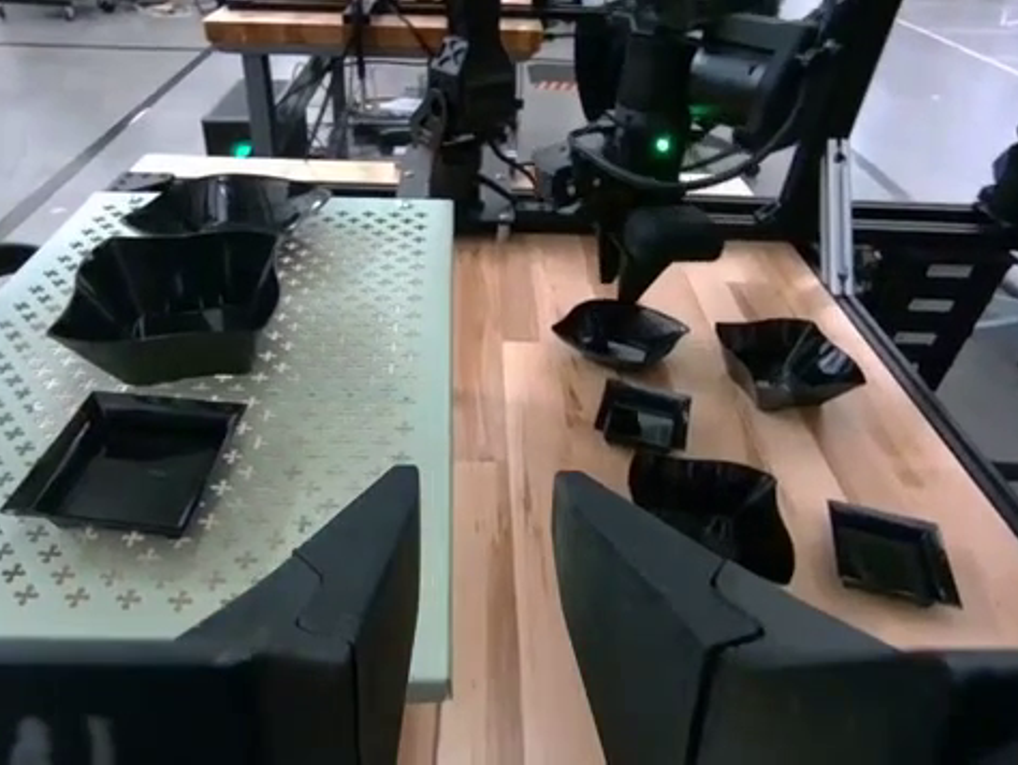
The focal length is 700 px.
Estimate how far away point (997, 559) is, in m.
0.414
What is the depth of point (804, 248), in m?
0.723
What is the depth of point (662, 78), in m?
0.455
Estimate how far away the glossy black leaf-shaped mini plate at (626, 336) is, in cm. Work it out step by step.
Actual size ≈ 9.1 cm
Edge pixels: (565, 316), (669, 351)
Size in the image = sqrt((669 - 565)^2 + (351 - 316)^2) = 110 px
Distance = focal length * actual size / size in the image = 700 * 9.1 / 110 = 57.9 cm
